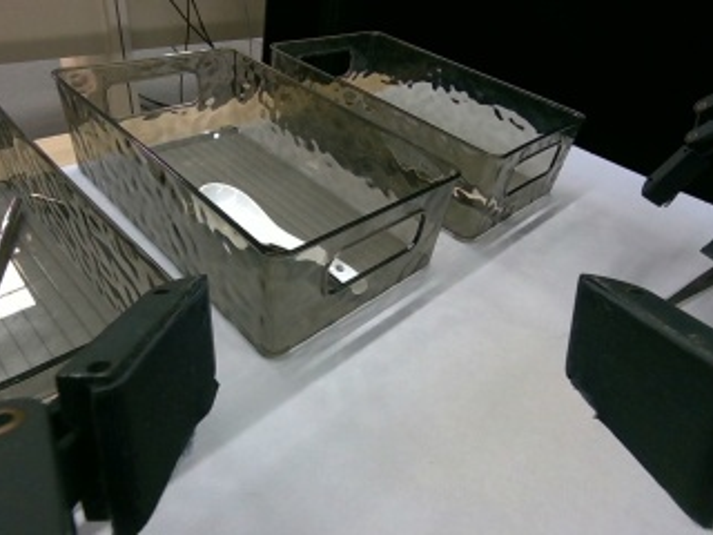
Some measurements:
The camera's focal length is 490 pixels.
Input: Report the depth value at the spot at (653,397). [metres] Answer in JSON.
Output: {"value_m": 0.07}
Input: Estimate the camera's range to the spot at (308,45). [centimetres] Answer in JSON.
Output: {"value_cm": 49}
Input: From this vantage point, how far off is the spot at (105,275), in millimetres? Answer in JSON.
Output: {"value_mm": 261}
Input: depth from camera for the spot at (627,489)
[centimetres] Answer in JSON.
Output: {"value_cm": 24}
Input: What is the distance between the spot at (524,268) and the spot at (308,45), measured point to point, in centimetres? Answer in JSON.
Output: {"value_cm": 31}
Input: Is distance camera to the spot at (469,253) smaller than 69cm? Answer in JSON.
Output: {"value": true}
